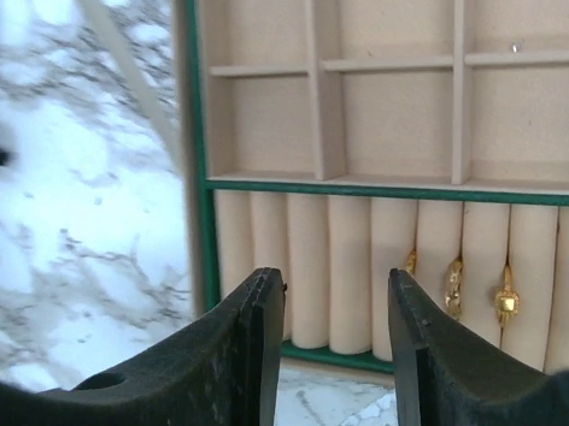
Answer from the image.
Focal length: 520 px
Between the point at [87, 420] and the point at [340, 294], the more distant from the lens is the point at [340, 294].
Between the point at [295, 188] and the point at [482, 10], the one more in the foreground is the point at [482, 10].
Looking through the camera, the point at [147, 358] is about 89 mm away.
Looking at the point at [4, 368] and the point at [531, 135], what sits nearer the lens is the point at [531, 135].
